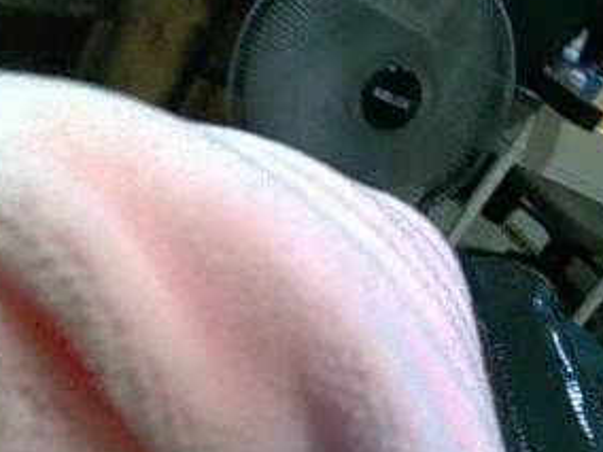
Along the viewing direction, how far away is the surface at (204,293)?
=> Approximately 5.8 centimeters
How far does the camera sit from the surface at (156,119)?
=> Approximately 6.4 centimeters
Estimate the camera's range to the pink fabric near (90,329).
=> Approximately 5.8 centimeters
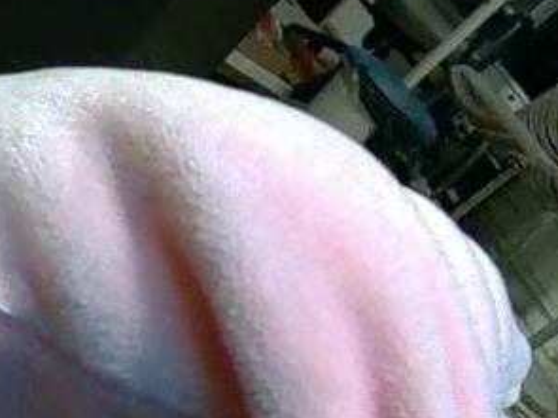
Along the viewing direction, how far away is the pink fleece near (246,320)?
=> Approximately 6.0 centimeters
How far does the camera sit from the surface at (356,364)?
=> Approximately 5.9 centimeters
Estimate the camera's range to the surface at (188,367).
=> Approximately 6.4 centimeters
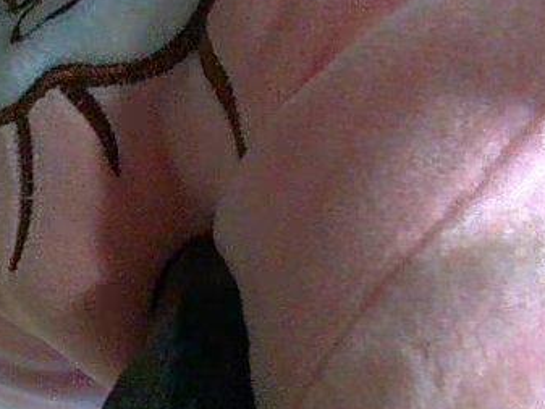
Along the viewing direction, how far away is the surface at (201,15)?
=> Approximately 8.7 centimeters
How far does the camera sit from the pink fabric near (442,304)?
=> Approximately 5.8 centimeters
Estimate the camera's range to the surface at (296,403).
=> Approximately 6.0 centimeters
